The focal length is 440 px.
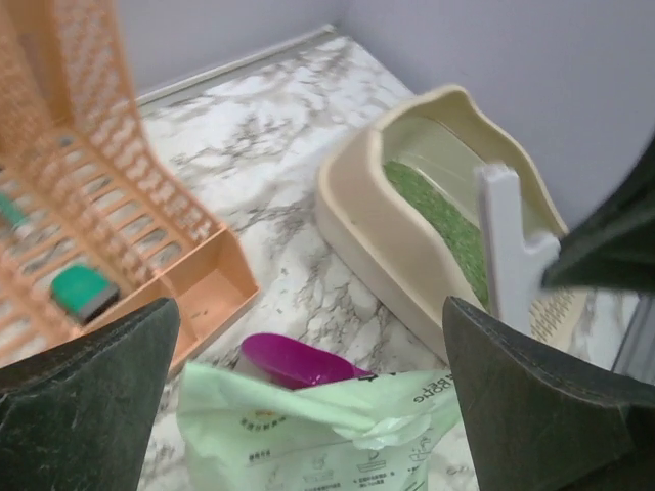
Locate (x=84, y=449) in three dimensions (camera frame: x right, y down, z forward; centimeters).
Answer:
(-5.1, 4.2, 9.1)

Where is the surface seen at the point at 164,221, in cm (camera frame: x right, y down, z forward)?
(-19.0, -2.8, 51.6)

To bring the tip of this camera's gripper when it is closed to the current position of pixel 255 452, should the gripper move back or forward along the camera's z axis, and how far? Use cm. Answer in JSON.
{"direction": "forward", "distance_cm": 16.0}

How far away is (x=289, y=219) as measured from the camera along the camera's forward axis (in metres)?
0.58

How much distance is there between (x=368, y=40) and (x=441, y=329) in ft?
2.04

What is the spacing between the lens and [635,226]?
25.7cm

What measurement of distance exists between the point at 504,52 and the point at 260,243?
514 mm

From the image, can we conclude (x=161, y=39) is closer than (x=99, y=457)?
No

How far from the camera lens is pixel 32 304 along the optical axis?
0.42 meters

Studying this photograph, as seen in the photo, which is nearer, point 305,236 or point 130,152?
point 130,152

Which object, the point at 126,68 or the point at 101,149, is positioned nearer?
the point at 126,68

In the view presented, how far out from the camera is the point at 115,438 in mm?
104

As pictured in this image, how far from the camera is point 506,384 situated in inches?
3.80

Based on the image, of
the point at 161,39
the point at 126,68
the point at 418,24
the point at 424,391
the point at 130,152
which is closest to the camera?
the point at 424,391

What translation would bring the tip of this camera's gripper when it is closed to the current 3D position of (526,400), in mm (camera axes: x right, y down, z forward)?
(46, 10, -62)

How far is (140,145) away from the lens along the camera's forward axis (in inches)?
18.05

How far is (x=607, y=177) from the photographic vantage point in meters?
0.72

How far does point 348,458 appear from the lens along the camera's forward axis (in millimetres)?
352

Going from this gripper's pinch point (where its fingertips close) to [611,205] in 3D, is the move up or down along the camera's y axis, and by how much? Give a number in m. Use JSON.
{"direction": "up", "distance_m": 0.046}

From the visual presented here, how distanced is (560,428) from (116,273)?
470mm

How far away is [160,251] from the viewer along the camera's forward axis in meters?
0.50

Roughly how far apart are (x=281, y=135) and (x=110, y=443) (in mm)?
593

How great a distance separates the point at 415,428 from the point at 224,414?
13.1 centimetres

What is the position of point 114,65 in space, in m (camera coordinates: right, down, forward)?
(-0.193, -0.163, 0.401)

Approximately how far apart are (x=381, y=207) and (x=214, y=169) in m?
0.24

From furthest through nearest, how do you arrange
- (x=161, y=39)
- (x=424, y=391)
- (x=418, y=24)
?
(x=418, y=24)
(x=161, y=39)
(x=424, y=391)

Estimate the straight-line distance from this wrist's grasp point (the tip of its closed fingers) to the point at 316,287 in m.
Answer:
0.40
